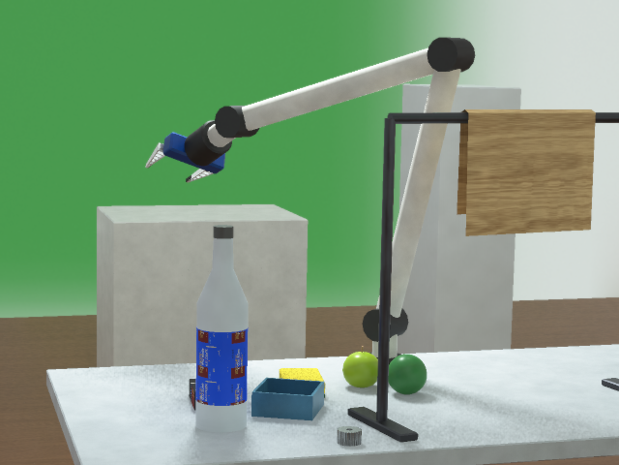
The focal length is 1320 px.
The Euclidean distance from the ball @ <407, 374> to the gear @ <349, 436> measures 1 foot.
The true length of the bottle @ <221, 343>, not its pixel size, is 1 foot.
